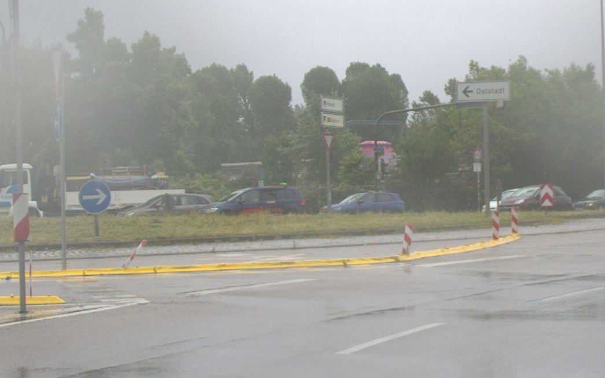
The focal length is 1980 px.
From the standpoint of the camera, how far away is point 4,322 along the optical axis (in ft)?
66.2

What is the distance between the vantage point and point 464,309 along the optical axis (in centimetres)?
4548

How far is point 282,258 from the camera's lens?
30631mm

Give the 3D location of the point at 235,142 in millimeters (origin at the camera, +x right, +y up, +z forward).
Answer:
(-1177, 809, 35089)

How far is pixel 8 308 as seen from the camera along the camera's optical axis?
21.3 m

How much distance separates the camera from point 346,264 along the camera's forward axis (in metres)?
28.8

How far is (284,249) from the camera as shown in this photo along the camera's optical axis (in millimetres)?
33399

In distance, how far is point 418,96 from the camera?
1791 inches

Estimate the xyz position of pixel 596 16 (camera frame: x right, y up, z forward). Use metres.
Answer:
(6.75, 3.93, 45.25)

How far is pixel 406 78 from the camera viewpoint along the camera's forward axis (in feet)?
148

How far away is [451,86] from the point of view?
148 ft

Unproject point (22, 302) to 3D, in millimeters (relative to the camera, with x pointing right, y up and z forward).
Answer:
(-3073, -1233, 21777)

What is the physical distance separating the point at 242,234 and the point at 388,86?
1100cm
